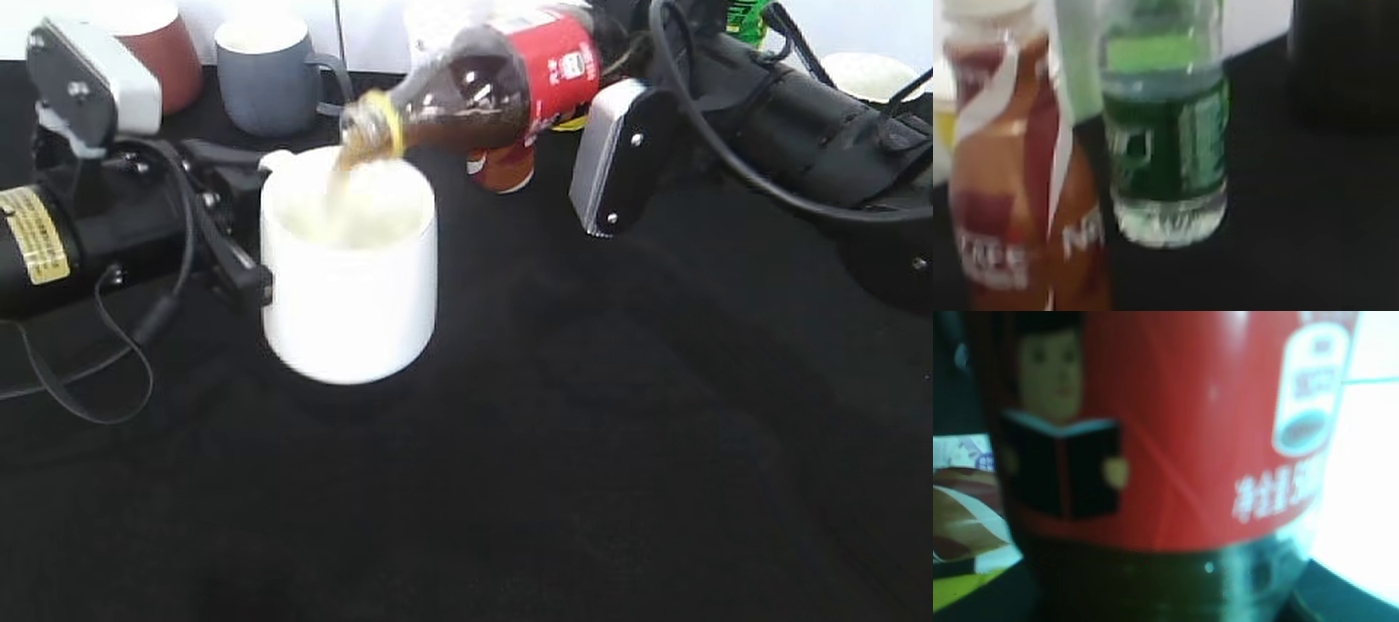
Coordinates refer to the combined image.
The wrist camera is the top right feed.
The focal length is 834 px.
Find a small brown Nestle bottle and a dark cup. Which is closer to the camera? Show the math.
Small brown Nestle bottle: at (1018, 206), depth ≈ 29.4 cm
Dark cup: at (1354, 44), depth ≈ 49.6 cm
Depths: 29.4 < 49.6
Closer to the camera: small brown Nestle bottle
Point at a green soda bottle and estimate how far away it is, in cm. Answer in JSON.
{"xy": [1163, 104], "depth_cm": 37.5}
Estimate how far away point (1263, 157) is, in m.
0.487
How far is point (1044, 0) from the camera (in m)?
0.527
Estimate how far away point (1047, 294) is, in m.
0.310
